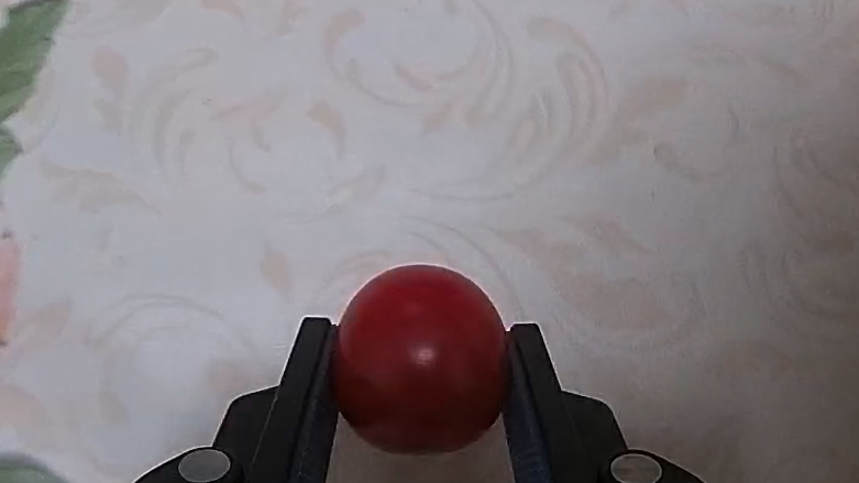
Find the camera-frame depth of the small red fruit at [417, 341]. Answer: 10.2 cm
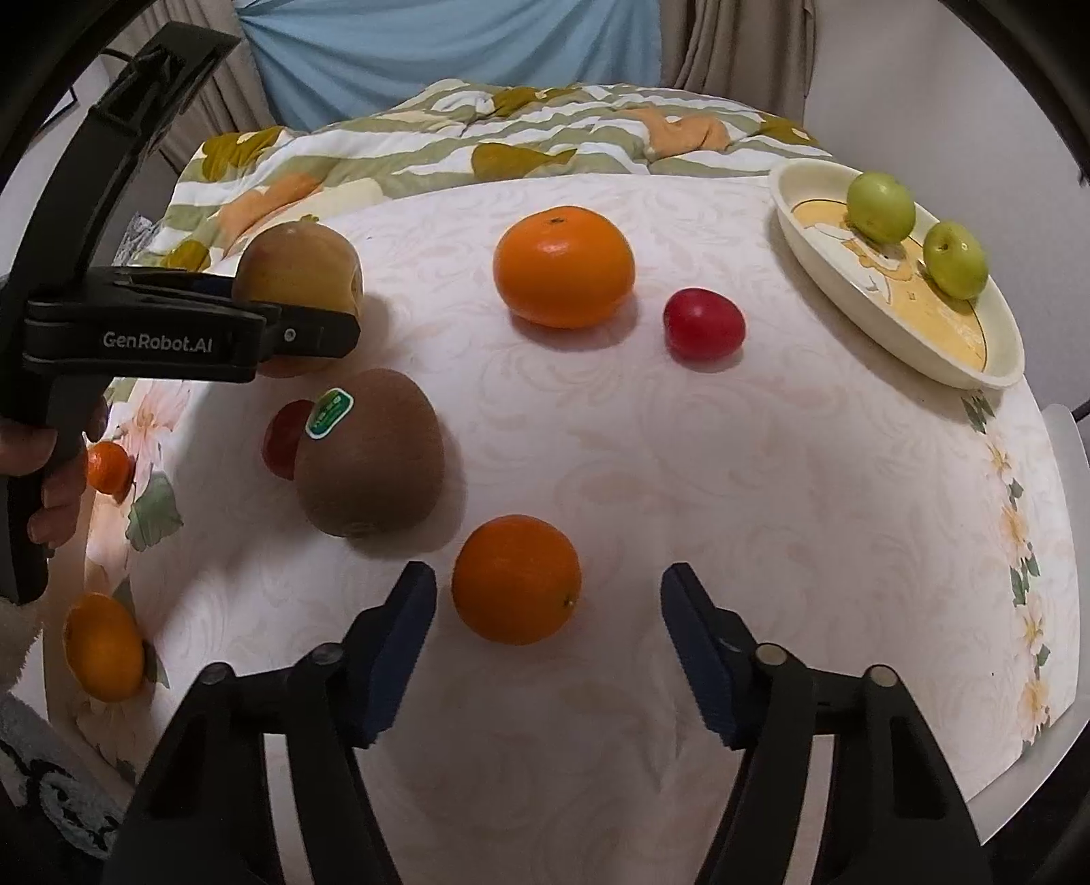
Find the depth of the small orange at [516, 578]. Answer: 10.2 cm
